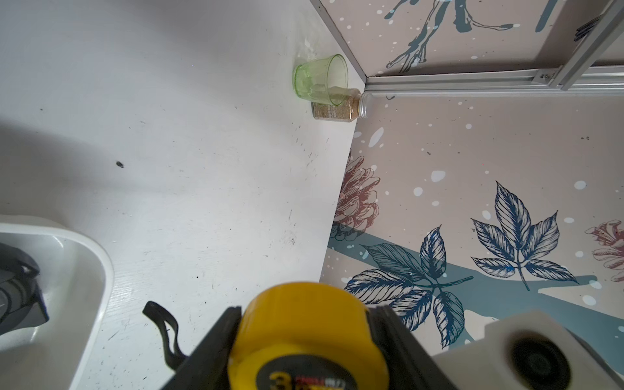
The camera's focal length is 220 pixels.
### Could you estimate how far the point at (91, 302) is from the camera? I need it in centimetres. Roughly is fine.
about 18 centimetres

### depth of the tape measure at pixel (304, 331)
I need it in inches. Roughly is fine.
about 3 inches

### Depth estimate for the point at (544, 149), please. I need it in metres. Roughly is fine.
about 0.48 metres

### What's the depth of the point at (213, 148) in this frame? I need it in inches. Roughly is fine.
about 12 inches

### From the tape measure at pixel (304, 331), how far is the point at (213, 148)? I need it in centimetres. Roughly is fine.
about 28 centimetres

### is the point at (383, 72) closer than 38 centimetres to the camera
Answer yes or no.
no

